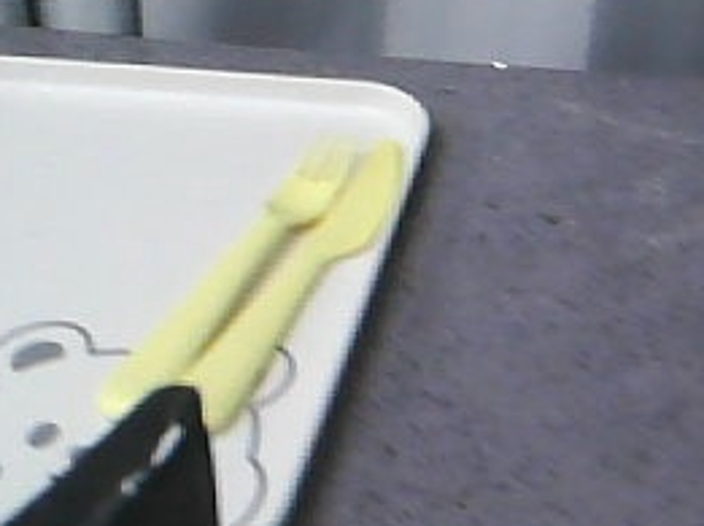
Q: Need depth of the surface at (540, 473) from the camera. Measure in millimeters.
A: 417
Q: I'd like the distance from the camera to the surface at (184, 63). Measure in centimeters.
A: 63
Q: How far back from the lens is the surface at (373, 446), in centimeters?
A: 43
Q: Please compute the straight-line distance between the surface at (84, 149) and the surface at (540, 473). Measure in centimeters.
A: 25
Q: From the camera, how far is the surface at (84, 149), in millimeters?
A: 569
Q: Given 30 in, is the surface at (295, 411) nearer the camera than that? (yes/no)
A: yes
